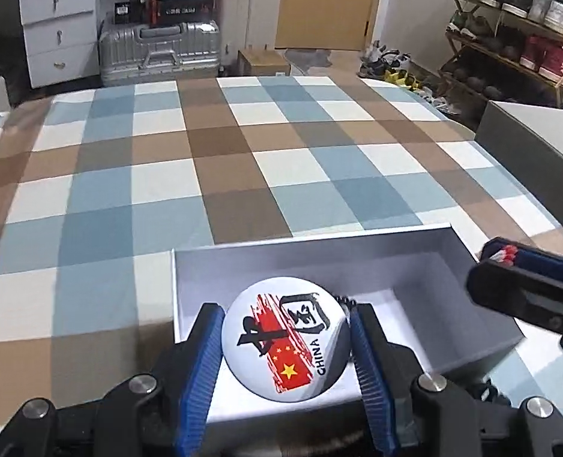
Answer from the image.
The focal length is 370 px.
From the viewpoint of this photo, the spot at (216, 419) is 5.0 in away.
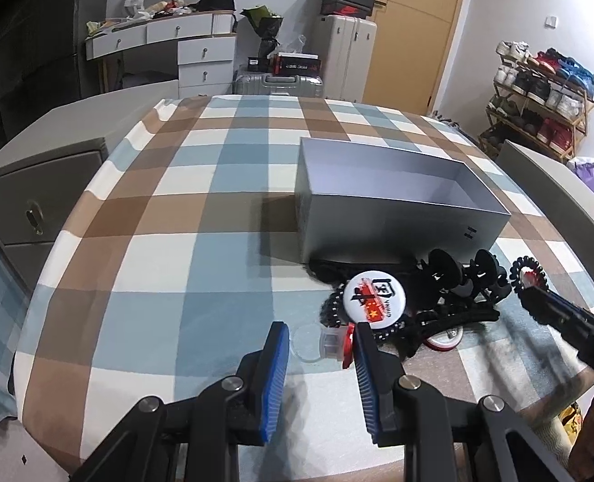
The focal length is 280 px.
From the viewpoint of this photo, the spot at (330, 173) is 10.8 in away.
